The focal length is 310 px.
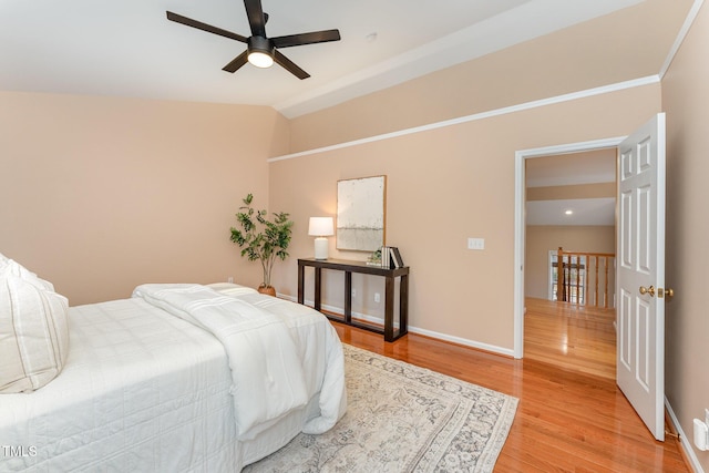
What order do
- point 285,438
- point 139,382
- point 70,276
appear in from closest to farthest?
point 139,382
point 285,438
point 70,276

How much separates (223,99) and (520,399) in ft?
16.4

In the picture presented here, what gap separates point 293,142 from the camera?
550cm

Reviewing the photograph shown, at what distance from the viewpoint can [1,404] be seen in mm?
1018

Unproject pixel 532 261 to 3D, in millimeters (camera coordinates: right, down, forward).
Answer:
(4163, 597, 7320)

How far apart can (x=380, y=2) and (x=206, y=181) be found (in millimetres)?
3404

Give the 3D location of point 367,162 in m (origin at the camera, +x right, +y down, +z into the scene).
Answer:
(0.17, -0.97, 4.10)

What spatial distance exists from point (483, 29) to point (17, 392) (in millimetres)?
3977

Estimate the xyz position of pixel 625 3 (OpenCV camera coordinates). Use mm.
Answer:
(2198, -1888, 2537)

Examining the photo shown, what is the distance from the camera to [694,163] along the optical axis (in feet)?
5.76

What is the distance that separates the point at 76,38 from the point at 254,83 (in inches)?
71.4

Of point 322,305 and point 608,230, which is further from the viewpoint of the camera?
point 608,230

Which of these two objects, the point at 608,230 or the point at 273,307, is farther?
the point at 608,230

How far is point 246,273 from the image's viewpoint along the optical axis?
5207 mm

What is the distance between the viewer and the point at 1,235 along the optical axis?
337 centimetres

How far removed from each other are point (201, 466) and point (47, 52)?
3714 mm

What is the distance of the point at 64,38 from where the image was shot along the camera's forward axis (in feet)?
8.76

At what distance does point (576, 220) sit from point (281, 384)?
7309mm

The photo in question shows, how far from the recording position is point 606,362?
9.52 feet

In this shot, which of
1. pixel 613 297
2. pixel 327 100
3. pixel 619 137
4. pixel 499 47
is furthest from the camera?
pixel 613 297

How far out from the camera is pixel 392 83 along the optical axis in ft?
13.1

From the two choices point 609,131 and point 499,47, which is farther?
point 499,47

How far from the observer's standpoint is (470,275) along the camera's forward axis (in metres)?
3.28
